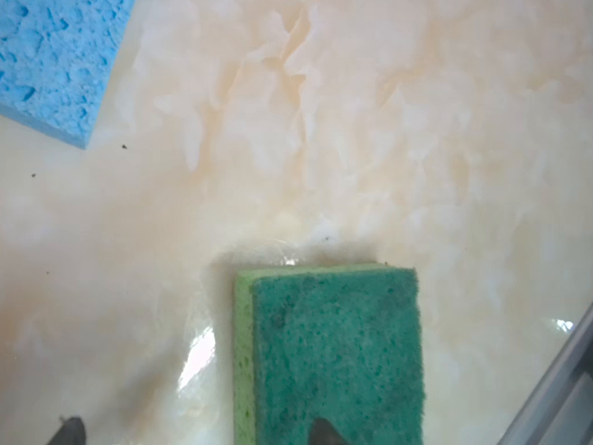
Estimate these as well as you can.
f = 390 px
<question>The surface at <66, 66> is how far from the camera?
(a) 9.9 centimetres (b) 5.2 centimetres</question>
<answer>(a) 9.9 centimetres</answer>
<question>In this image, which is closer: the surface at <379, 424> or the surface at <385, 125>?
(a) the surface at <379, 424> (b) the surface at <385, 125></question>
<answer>(a) the surface at <379, 424></answer>
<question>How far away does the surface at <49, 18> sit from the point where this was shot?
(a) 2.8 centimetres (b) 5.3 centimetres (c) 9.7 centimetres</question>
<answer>(c) 9.7 centimetres</answer>
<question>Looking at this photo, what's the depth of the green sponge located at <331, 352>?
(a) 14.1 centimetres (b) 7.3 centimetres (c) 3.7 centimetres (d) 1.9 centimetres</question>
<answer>(a) 14.1 centimetres</answer>
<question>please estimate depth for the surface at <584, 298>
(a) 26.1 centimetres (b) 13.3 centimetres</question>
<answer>(a) 26.1 centimetres</answer>
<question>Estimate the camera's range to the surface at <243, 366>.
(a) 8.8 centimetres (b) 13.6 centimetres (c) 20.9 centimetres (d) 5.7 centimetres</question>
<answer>(b) 13.6 centimetres</answer>
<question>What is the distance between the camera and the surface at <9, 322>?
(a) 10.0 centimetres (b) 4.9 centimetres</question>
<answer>(a) 10.0 centimetres</answer>
